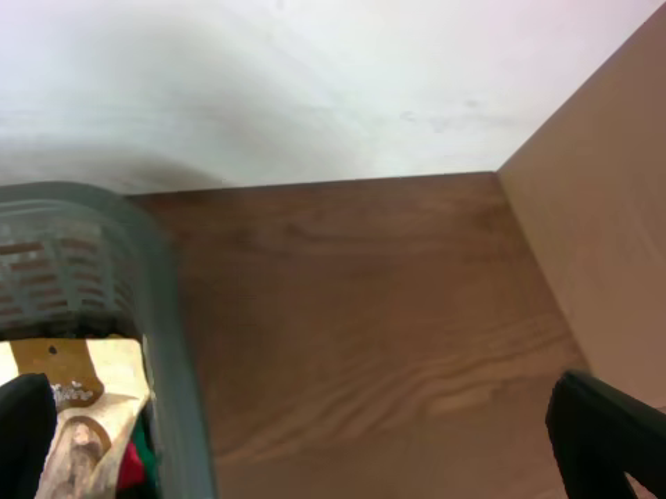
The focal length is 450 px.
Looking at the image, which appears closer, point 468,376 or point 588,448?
point 588,448

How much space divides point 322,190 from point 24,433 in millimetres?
614

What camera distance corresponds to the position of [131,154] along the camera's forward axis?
0.520m

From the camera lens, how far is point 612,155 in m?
0.592

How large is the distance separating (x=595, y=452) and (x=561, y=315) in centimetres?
67.5

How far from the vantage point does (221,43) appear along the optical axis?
0.415 meters

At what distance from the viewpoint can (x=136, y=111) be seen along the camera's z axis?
1.522 feet

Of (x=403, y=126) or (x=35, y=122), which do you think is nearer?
(x=35, y=122)

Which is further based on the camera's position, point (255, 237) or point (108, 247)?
point (255, 237)

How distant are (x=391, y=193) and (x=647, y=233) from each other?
332 mm

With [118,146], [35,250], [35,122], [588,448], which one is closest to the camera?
[588,448]

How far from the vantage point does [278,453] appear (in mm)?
497

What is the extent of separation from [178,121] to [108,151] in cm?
9.3

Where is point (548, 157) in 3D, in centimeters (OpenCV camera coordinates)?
(32.0, -13.7, 68.6)

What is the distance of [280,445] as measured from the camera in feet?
1.644

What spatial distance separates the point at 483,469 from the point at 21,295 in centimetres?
52.7

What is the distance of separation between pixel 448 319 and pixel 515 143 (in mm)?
307

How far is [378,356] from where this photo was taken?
58.2 centimetres

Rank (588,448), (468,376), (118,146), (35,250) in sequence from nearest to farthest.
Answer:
(588,448) < (35,250) < (118,146) < (468,376)

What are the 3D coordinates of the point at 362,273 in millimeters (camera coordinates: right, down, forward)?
(41, 34, 632)

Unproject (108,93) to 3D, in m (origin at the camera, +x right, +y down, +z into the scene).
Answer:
(-0.222, -0.155, 0.431)

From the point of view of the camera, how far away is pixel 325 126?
0.570m

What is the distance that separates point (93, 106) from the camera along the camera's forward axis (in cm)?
44.0
